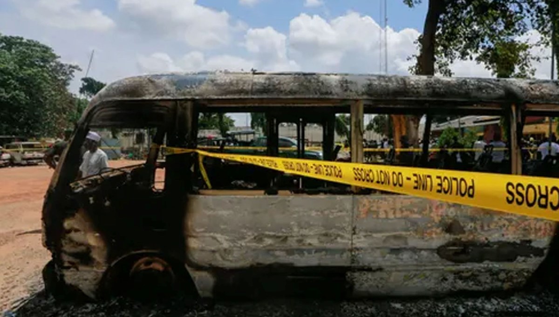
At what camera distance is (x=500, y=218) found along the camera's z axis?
3.59 m

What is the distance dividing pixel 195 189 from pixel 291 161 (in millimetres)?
874

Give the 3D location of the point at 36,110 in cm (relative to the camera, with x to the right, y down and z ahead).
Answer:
(-2077, -414, 3512)

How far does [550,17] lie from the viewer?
10.7 metres

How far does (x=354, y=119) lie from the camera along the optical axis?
12.0 feet

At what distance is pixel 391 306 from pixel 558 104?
7.76ft

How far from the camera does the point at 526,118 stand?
150 inches

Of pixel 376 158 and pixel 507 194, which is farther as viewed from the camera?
pixel 376 158

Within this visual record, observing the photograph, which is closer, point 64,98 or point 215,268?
point 215,268

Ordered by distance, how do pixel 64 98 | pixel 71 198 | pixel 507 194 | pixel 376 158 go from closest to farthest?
pixel 507 194
pixel 71 198
pixel 376 158
pixel 64 98

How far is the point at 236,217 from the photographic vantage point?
3.53 metres

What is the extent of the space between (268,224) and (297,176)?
52 centimetres

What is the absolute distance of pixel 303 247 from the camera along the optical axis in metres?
3.56

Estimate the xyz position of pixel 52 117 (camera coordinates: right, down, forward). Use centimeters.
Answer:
(-2075, -375, 3762)

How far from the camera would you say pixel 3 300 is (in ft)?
13.8

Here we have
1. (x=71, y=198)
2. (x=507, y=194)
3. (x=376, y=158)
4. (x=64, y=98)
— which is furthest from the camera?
(x=64, y=98)

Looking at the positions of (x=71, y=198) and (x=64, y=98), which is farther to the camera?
(x=64, y=98)

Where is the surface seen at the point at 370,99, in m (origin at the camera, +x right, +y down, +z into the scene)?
(0.79, -0.51, 3.59)

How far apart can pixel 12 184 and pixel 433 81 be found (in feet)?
54.3

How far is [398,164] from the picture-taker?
462cm

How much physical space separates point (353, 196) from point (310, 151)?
1.41 metres

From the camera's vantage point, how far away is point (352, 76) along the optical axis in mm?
3705

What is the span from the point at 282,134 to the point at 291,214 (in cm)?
139
